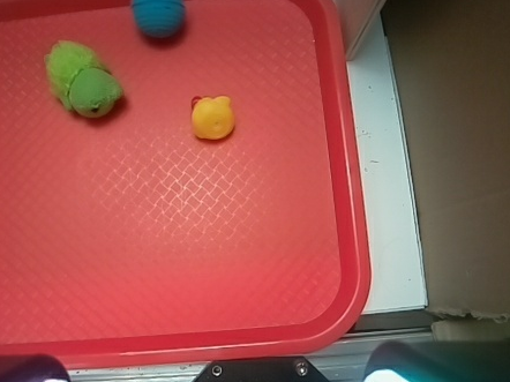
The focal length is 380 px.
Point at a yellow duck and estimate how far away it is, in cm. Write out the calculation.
Location: (215, 120)
Edge pixels: (192, 117), (234, 117)
Span in pixels = 234 − 192 = 42 px
Actual span ≈ 3.1 cm
Depth = focal length × actual span ÷ span in pixels = 380 × 3.1 ÷ 42 = 28.0 cm
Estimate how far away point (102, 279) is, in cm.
28.3
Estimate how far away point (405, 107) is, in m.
0.283
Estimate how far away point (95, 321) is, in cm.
28.0
